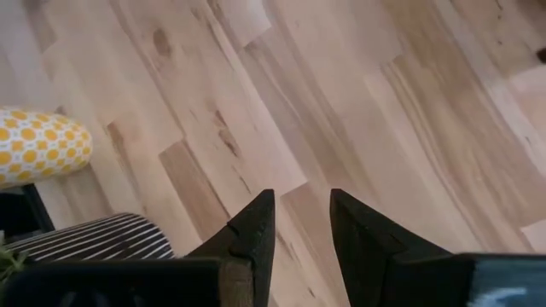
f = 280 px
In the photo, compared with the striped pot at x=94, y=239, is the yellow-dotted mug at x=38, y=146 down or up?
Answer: up
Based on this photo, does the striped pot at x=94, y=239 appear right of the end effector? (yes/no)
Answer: no
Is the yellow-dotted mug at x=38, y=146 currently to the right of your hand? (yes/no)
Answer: no
